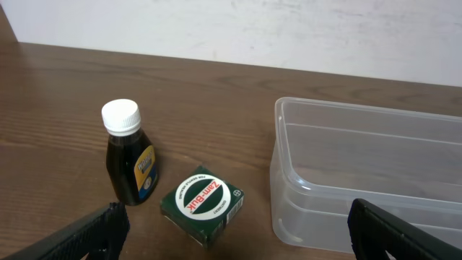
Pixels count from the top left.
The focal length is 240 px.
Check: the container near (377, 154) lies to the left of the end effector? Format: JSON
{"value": false}
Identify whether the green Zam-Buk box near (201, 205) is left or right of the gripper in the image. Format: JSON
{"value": "left"}
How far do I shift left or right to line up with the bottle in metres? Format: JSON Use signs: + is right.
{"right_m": -0.093}
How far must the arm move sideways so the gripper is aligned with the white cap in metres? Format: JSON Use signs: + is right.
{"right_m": -0.097}
